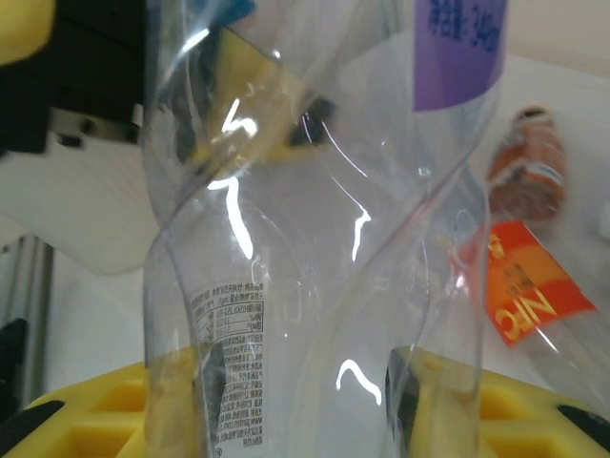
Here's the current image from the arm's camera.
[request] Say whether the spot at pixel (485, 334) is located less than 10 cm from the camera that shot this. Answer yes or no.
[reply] no
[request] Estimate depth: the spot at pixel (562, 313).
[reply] around 22.4 cm
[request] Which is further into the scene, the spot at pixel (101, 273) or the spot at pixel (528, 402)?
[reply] the spot at pixel (101, 273)
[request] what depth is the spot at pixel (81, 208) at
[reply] around 39.0 cm
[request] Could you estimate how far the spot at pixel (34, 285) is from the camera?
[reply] around 52.4 cm
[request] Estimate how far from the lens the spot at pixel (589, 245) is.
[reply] around 30.0 cm
